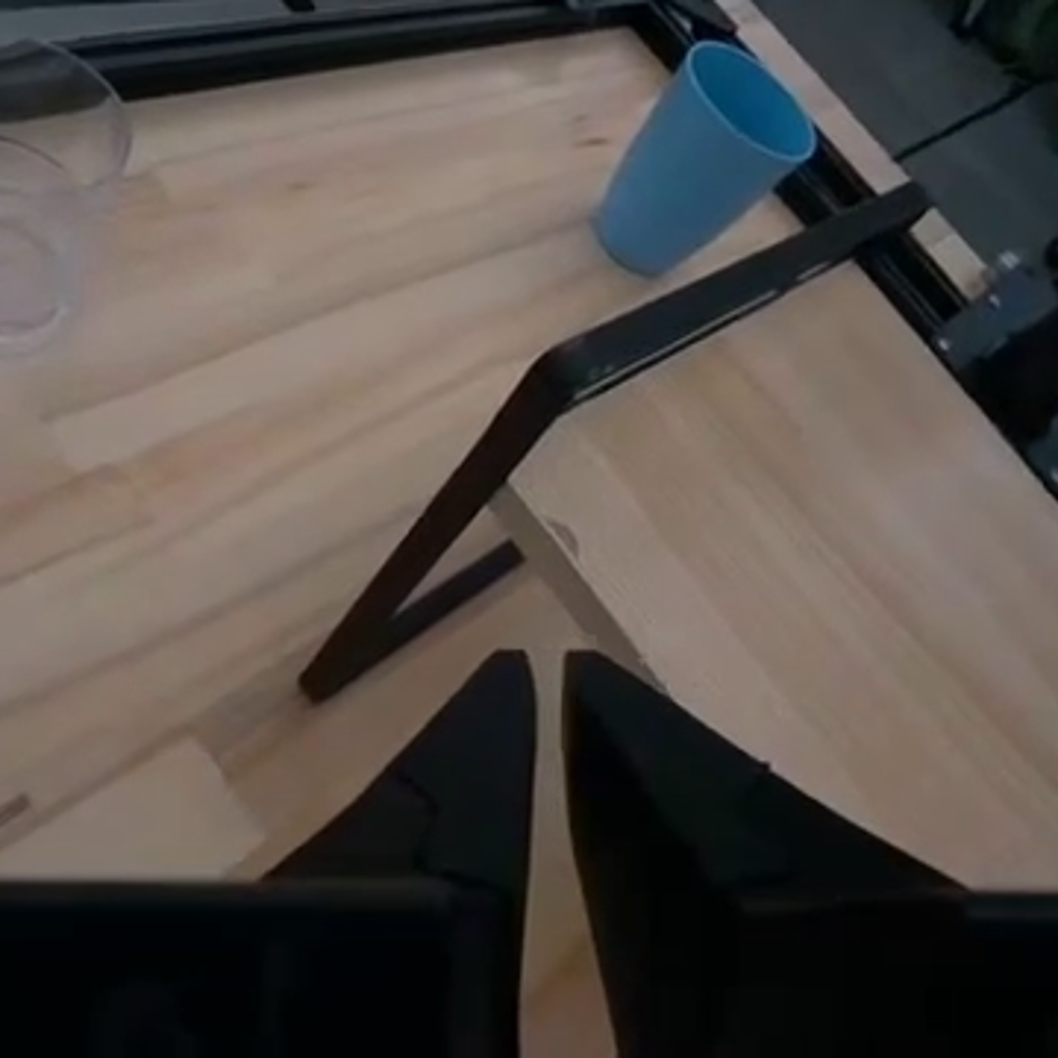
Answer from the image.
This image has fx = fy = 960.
**Question:** If the camera rolled a half turn around its lens axis, which side of the image would the blue cup be on, right or left?
a: right
b: left
**Answer:** b

**Question:** Would turning the camera left reduce the error in centring the blue cup?
a: no
b: yes
**Answer:** a

